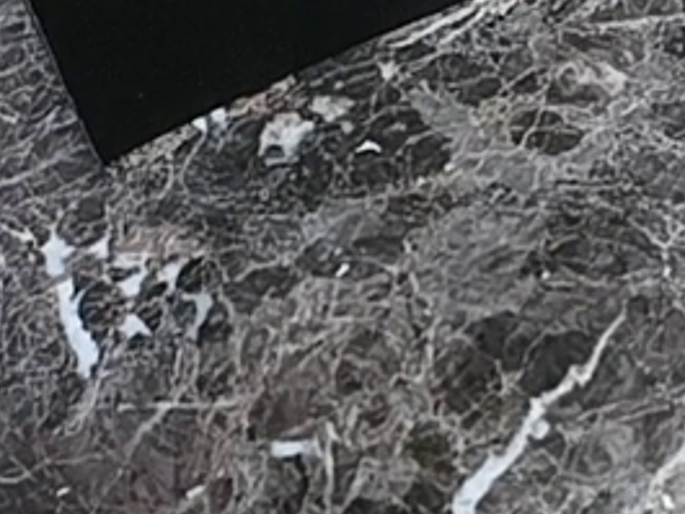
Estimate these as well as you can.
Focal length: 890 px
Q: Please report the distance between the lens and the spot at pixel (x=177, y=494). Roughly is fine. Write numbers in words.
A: one hundred ninety-six millimetres
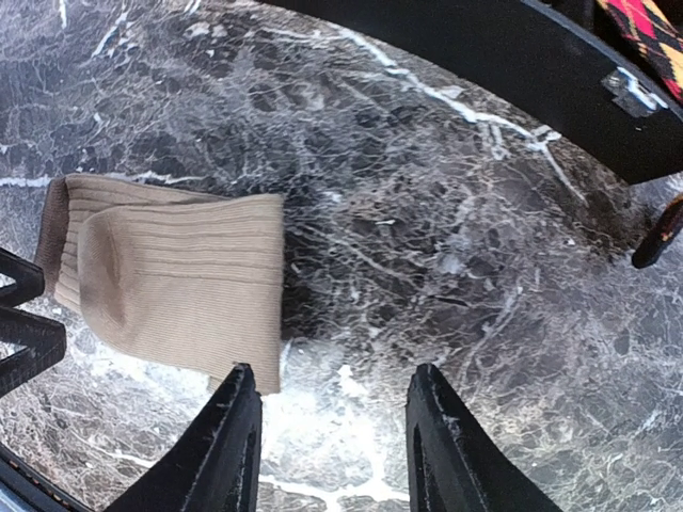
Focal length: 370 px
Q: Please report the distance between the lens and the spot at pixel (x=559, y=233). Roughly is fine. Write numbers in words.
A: one hundred seventy-nine millimetres
